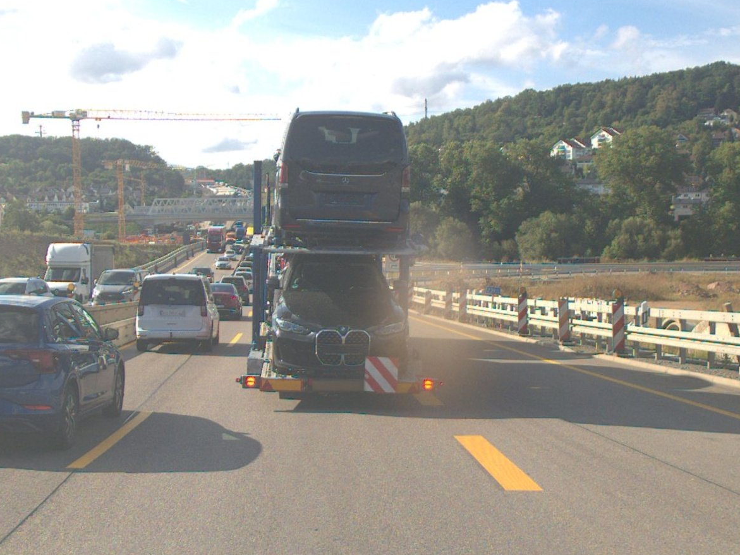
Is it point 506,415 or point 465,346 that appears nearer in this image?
point 506,415

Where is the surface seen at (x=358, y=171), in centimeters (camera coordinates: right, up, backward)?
(-16, 133, -1346)

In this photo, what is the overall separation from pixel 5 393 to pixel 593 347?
2019 centimetres

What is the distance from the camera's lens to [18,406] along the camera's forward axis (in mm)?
8810

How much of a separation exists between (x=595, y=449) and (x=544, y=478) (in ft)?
5.88

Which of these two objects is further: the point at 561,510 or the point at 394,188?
the point at 394,188

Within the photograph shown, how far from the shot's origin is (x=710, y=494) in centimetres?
796

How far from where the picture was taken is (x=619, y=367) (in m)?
20.9

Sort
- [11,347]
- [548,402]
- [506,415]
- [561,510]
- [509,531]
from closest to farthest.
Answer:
1. [509,531]
2. [561,510]
3. [11,347]
4. [506,415]
5. [548,402]

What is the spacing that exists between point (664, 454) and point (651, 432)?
1.58 meters

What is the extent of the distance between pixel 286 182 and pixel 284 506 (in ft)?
22.5

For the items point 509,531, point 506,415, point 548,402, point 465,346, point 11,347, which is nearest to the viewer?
point 509,531

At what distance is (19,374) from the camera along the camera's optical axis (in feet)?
29.1

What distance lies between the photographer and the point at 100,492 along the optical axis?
771cm

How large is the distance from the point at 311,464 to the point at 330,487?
3.71 ft

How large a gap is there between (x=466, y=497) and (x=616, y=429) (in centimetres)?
433

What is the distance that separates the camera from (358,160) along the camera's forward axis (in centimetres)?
1352

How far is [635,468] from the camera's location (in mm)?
9049

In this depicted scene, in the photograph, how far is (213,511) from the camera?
7.05m

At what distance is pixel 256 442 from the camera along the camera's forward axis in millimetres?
10437

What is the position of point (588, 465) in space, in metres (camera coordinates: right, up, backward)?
(1.94, -1.59, -9.16)

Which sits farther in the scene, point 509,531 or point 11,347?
point 11,347

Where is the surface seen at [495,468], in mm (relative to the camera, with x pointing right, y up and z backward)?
(1103, -1596, -9007)
